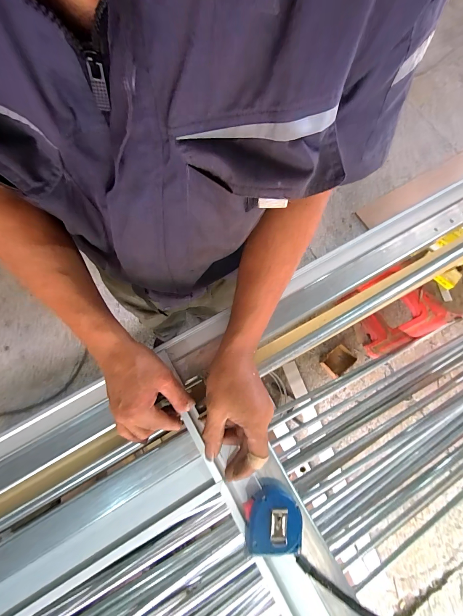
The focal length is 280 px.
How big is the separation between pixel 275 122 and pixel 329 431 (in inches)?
43.79

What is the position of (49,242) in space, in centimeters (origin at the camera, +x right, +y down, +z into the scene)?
(-21.2, -7.7, 32.9)

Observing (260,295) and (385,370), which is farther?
(385,370)

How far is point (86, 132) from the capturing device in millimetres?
222

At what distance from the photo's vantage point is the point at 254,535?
12.39 inches

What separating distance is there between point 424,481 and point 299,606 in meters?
0.899

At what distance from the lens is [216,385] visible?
13.03 inches

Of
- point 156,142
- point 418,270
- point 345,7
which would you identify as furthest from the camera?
point 418,270

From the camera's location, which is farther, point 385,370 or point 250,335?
point 385,370

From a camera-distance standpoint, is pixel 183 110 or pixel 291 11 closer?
pixel 291 11

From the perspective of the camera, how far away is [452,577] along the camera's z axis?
3.817ft

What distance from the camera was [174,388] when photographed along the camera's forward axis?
0.346m

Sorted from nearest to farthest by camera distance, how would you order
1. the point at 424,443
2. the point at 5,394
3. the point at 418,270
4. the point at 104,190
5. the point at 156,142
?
the point at 156,142, the point at 104,190, the point at 418,270, the point at 424,443, the point at 5,394

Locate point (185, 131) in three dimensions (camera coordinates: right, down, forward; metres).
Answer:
(-0.035, -0.133, 0.213)

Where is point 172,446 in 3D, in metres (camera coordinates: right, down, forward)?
(-0.078, 0.184, 0.375)

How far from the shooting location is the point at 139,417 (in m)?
0.322

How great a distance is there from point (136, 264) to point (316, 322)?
0.304 meters

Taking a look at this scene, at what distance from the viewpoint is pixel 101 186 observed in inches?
10.44

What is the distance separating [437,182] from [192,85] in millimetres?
2198

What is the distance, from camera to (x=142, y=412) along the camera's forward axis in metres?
0.323

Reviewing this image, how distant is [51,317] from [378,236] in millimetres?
1515

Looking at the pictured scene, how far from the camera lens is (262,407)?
32.4 cm

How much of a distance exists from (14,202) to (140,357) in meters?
0.222
